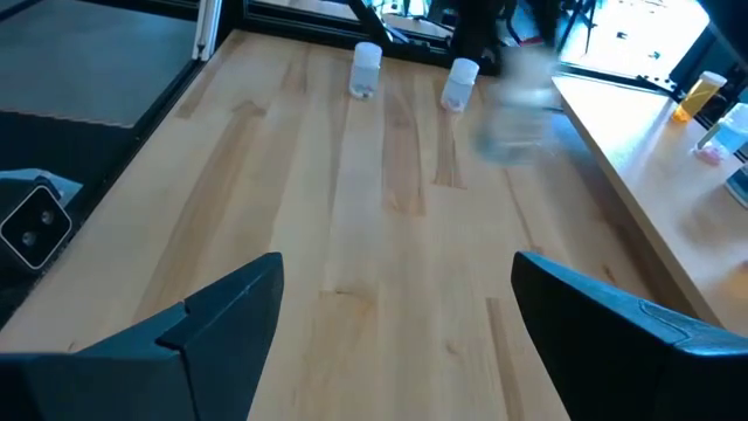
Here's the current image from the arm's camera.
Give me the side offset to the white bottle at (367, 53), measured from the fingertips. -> 0.019 m left
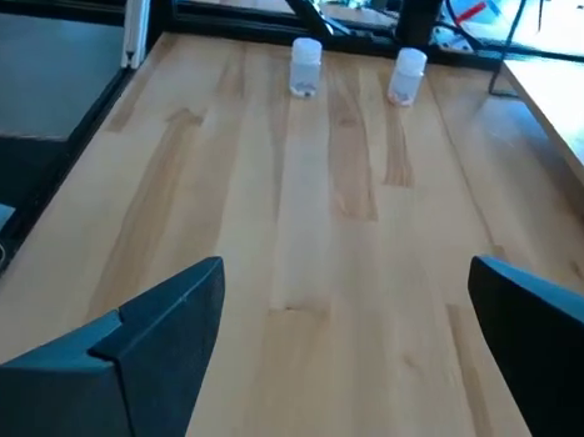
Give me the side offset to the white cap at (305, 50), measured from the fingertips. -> 0.029 m left
